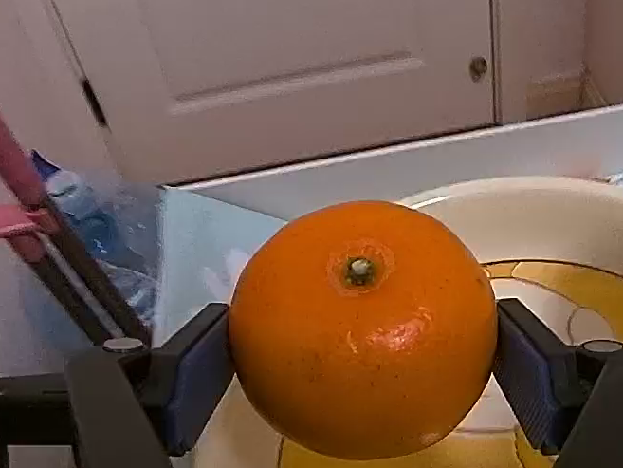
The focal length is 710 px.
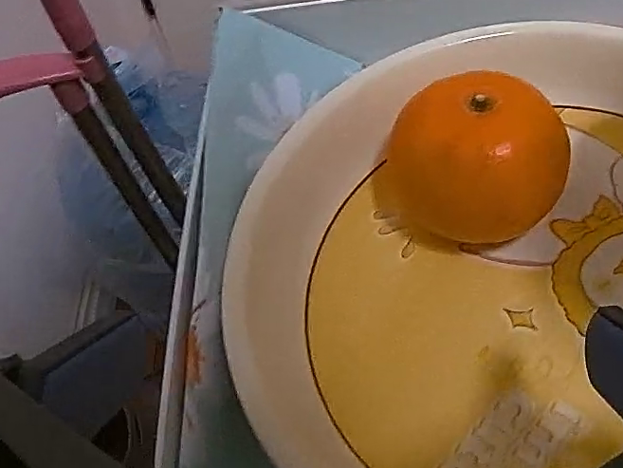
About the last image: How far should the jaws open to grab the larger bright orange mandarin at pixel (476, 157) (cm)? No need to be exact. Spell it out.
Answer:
Six centimetres
